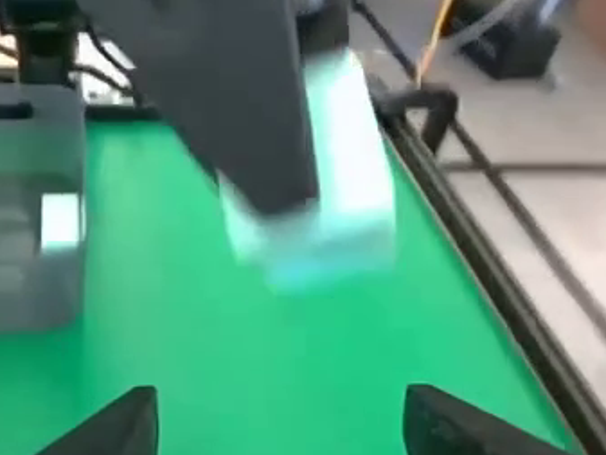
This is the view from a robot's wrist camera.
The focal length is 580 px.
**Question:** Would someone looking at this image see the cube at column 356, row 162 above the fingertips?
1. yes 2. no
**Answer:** 1. yes

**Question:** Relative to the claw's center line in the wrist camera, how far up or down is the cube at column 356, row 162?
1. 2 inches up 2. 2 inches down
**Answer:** 1. 2 inches up

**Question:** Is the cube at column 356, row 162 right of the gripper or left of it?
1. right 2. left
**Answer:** 1. right

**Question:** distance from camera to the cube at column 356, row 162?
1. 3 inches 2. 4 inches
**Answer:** 2. 4 inches

